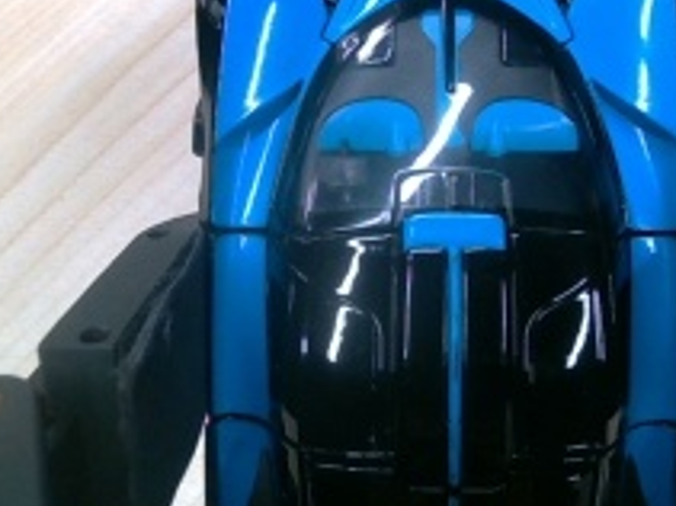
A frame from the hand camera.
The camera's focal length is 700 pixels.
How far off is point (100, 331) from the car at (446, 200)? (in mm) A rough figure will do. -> 38 mm or so.
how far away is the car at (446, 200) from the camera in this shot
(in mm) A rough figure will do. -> Depth: 75 mm.
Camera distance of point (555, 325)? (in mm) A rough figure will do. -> The camera is 75 mm from point (555, 325).
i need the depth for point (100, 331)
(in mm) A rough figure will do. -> That's 68 mm.
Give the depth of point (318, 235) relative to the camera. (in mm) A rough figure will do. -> That's 78 mm.
